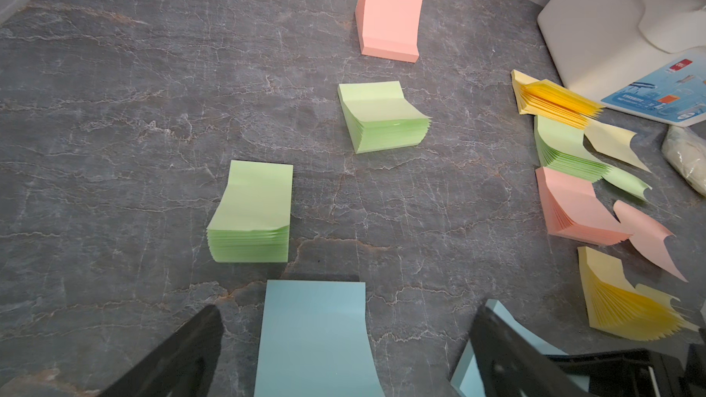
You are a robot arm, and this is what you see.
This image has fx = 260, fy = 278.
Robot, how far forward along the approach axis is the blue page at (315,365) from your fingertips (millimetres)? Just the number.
34
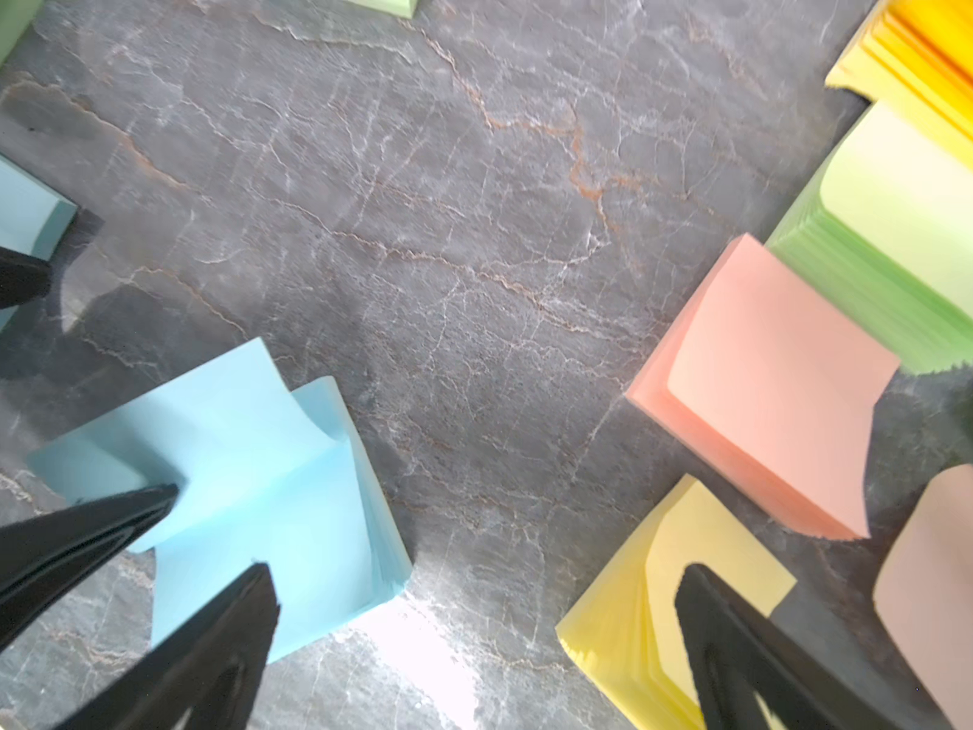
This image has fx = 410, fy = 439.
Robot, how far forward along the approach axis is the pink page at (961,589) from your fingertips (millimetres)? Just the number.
46
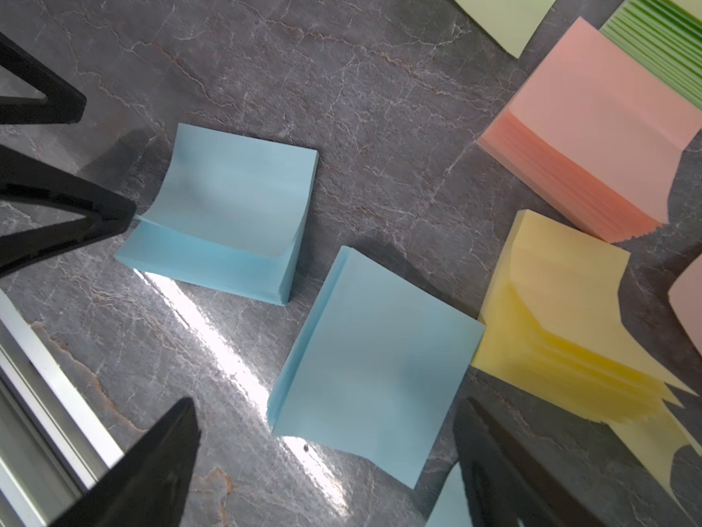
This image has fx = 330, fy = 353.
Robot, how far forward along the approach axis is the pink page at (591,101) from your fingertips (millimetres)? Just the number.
113
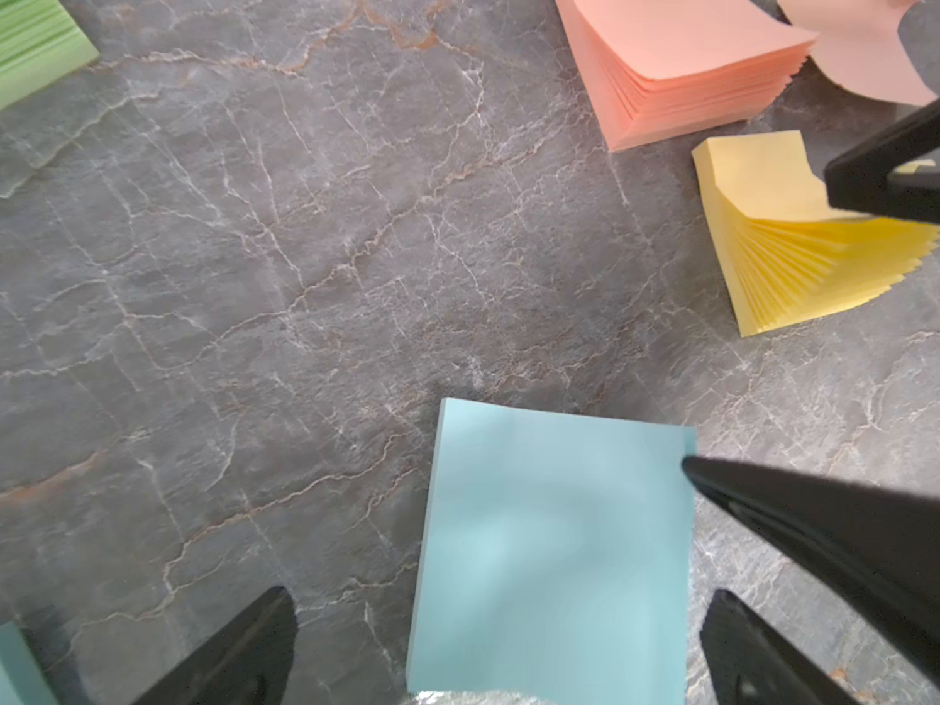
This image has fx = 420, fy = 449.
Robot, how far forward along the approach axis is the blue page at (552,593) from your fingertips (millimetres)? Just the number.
21
